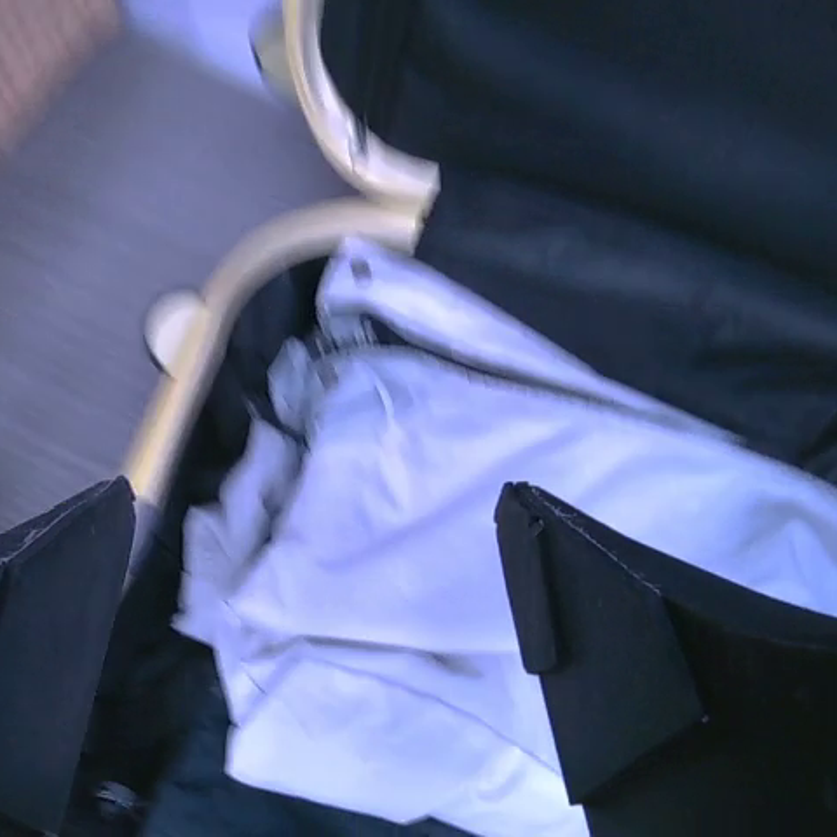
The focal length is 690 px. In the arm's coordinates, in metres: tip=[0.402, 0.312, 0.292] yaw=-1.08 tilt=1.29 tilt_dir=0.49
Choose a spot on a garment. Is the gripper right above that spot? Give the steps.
Garment: pixel (464, 525)
Going straight down, the gripper lands at: (308, 608)
Error right in the picture ~ 0.074 m
Error up in the picture ~ 0.040 m
Picture right, in the arm's axes = (cos(yaw), sin(yaw)) = (cos(-1.08), sin(-1.08)) = (0.471, -0.882)
Picture up, in the arm's axes = (-sin(yaw), cos(yaw)) = (0.882, 0.471)
Move = error right * picture right + error up * picture up = 0.074 * (0.471, -0.882) + 0.040 * (0.882, 0.471) = (0.070, -0.046) m
Goal = tip + move = (0.402, 0.312) + (0.070, -0.046) = (0.472, 0.266) m
Distance to move = sqrt(0.070**2 + (-0.046)**2) = 0.084 m
Lined up (within 0.02 m)? 0.084 >= 0.02, so no
